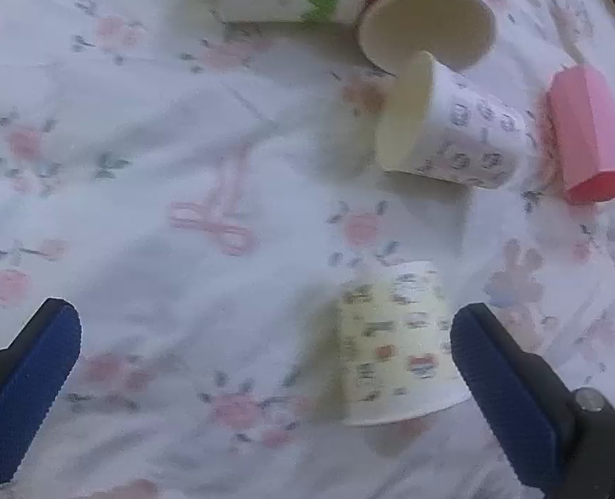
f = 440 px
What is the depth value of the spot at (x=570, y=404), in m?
0.074 m

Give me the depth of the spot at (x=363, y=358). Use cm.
20.1 cm

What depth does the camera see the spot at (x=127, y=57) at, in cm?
22.7 cm

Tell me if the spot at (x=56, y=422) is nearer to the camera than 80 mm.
No

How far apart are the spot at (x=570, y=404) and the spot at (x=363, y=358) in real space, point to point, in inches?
5.2 in

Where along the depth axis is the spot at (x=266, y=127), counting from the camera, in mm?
247 mm

